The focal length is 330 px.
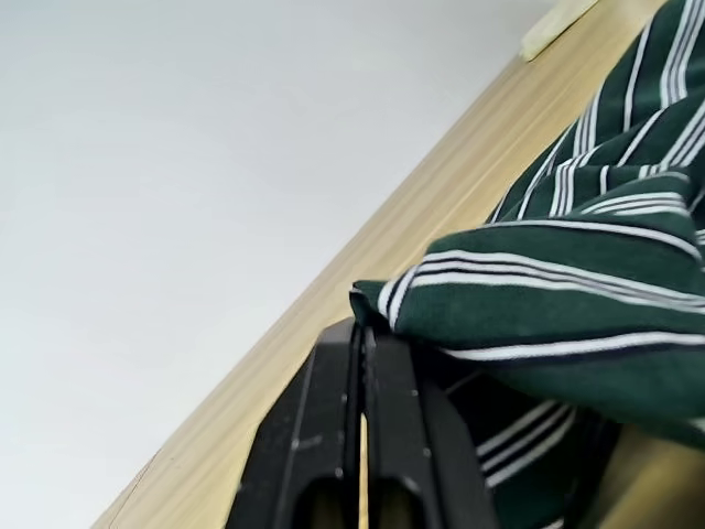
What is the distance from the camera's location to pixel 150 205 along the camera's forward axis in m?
0.555

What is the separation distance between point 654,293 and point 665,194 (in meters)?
0.045

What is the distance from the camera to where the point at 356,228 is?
0.650m

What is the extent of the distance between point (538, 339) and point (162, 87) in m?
0.643

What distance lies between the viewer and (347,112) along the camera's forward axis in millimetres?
598

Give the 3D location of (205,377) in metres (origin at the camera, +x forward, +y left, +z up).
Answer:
(0.646, 0.293, -0.183)

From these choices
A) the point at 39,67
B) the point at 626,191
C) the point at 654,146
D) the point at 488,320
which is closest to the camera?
the point at 488,320

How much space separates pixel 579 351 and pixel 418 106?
2.166 ft

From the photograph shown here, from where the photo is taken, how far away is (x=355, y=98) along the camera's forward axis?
59.5 cm

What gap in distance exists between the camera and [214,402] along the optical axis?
586mm

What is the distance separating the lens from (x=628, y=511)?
102 millimetres

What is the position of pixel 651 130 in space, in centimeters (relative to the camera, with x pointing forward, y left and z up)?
(15.8, -14.1, 7.3)

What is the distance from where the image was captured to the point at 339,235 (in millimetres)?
645

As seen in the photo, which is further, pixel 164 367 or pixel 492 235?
pixel 164 367

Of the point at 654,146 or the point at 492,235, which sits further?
the point at 654,146

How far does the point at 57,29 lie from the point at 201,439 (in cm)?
63.0

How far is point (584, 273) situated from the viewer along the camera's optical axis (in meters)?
0.077

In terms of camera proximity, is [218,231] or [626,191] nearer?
[626,191]

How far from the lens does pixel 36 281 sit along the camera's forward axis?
532 millimetres

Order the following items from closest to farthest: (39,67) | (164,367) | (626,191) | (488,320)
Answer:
(488,320)
(626,191)
(39,67)
(164,367)

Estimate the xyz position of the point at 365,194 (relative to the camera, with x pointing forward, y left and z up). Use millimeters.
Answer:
(640, -16, 170)

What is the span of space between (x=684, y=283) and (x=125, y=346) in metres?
0.724

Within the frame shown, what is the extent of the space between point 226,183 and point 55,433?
1.785 feet
